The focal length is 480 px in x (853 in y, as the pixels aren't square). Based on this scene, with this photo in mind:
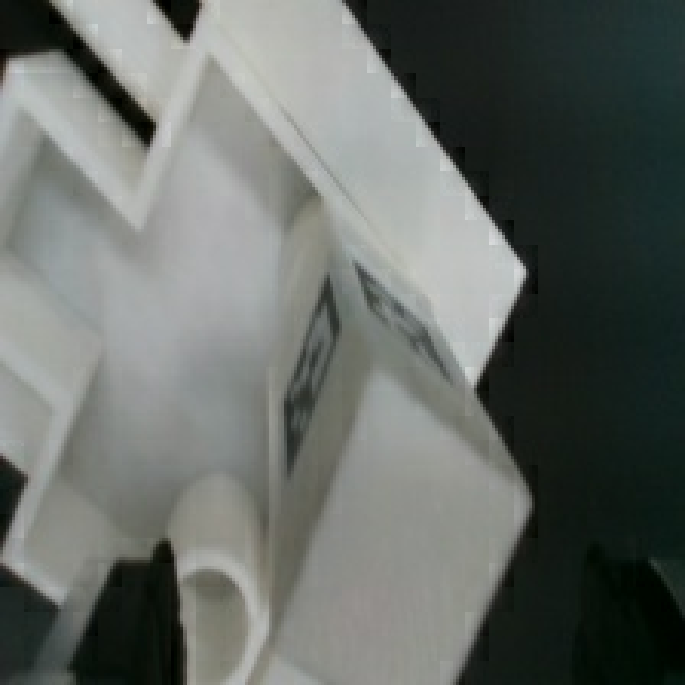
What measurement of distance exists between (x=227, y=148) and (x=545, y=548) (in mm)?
152

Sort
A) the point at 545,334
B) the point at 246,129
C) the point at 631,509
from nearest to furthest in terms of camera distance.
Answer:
the point at 246,129 < the point at 545,334 < the point at 631,509

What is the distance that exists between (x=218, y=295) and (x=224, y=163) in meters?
0.02

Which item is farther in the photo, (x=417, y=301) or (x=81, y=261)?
(x=81, y=261)

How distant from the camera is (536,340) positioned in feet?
0.59

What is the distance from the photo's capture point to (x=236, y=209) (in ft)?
0.50

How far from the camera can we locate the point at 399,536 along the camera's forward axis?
7.4cm

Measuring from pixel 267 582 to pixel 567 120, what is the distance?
13.4 cm

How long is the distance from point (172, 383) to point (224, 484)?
2.6 cm

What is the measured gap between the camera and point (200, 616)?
17.3 centimetres

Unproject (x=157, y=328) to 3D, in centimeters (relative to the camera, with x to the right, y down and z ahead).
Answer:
(-6.1, -0.2, 15.6)

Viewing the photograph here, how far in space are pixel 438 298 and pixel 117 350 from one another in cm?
10.2

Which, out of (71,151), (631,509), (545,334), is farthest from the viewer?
(631,509)

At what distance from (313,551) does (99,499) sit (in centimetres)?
12.2

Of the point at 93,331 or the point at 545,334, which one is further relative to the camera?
the point at 545,334

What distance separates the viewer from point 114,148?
12.9 centimetres

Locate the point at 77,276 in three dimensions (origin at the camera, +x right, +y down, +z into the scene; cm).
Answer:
(-8.3, -1.0, 14.9)

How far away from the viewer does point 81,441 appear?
160mm

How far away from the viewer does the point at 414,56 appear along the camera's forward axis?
15.2 centimetres

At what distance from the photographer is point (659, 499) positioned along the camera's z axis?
8.03 inches

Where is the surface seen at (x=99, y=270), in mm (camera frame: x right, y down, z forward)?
(-77, -12, 150)

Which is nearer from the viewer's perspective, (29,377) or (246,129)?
(29,377)

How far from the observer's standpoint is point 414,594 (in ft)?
0.25
